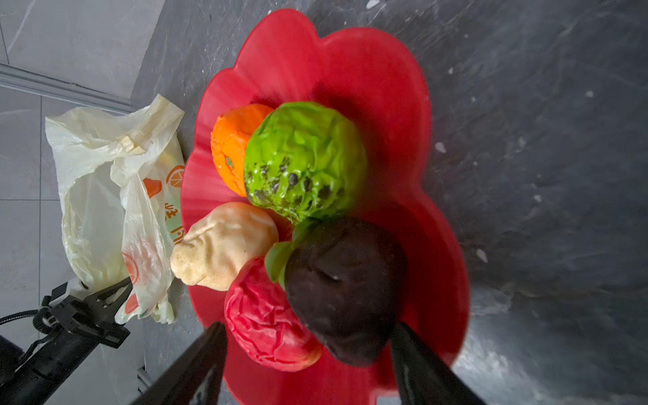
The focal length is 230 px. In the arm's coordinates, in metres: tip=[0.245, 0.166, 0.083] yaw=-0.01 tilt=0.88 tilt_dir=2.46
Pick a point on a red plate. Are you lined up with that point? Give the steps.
Red plate: at (385, 70)
Spot straight below the gripper: (307, 331)
Gap right in the picture ≈ 0.025 m
Gap up in the picture ≈ 0.104 m
Picture right, in the arm's axes = (cos(yaw), sin(yaw)) = (cos(-0.01), sin(-0.01)) = (1.000, -0.010)
Picture up, in the arm's axes = (-sin(yaw), cos(yaw)) = (0.010, 1.000)
Move = gap right × picture right + gap up × picture up = 0.025 × (1.000, -0.010) + 0.104 × (0.010, 1.000) = (0.026, 0.104) m
Goal = tip + move = (0.245, 0.166) + (0.026, 0.104) = (0.271, 0.270) m
Length of the move = √(0.026² + 0.104²) = 0.107 m
Lined up (within 0.02 m)? 0.107 ≥ 0.02, so no
